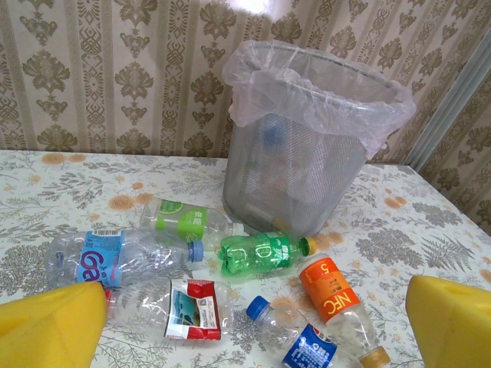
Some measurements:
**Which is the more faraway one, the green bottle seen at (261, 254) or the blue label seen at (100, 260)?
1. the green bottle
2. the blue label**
1

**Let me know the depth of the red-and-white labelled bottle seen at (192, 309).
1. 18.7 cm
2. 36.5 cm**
2

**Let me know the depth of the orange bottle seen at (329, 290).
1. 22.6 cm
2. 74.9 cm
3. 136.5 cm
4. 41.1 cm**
4

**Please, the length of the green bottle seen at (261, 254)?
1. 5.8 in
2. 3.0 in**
1

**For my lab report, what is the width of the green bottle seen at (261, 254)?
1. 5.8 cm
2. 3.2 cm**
1

